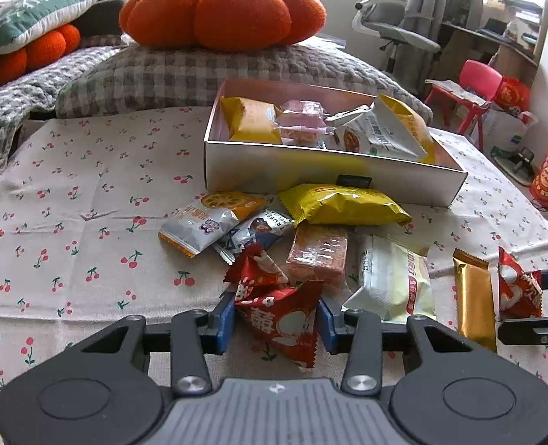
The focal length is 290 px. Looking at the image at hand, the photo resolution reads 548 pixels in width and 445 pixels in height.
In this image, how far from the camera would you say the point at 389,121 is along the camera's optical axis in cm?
26.0

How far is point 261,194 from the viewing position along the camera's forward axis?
246 millimetres

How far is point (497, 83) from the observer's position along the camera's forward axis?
1.079m

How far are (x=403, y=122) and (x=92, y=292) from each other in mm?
325

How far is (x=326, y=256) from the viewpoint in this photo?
17.6 centimetres

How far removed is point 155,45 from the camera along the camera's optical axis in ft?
1.164

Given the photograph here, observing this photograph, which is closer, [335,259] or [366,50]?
[335,259]

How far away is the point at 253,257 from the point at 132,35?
0.420 m

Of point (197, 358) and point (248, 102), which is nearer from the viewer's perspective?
point (197, 358)

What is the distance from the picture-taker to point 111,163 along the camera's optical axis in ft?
0.870

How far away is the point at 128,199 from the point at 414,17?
2352mm

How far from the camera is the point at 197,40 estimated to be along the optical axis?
1.144ft

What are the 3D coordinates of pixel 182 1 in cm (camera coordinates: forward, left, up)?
(30.7, 13.0, 31.7)

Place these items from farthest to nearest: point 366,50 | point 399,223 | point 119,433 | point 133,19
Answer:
point 366,50 → point 133,19 → point 399,223 → point 119,433

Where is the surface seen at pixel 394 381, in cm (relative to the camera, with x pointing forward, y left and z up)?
(13.3, -6.7, -8.8)

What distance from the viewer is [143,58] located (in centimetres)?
35.1

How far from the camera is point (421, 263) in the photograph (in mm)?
190

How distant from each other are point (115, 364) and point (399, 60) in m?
2.295

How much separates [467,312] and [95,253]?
0.886ft

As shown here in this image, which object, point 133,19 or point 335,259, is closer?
point 335,259

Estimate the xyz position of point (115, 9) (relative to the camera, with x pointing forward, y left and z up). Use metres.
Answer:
(0.539, 0.435, 0.594)

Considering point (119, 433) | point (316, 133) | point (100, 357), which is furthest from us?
point (316, 133)

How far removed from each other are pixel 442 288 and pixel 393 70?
212.3 cm
